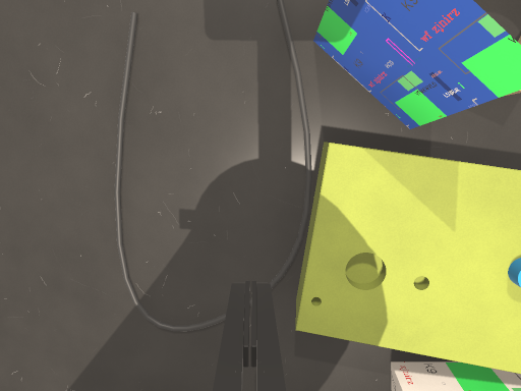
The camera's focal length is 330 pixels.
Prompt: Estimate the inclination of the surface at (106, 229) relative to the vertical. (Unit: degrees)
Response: 90 deg.

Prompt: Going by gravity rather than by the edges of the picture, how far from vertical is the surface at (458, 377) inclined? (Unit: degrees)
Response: 0 deg.

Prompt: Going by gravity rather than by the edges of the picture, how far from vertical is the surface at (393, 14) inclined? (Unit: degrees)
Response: 10 deg.

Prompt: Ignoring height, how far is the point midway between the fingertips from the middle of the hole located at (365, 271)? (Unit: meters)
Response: 0.053 metres.

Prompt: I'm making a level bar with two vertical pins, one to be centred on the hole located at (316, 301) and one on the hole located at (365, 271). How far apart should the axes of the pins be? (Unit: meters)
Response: 0.030 metres.

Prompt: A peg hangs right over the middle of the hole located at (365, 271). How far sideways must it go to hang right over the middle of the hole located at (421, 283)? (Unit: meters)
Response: 0.028 metres.

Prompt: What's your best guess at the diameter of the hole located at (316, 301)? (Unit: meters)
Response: 0.005 metres.

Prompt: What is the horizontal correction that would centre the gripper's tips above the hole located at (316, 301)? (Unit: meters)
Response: 0.040 metres.

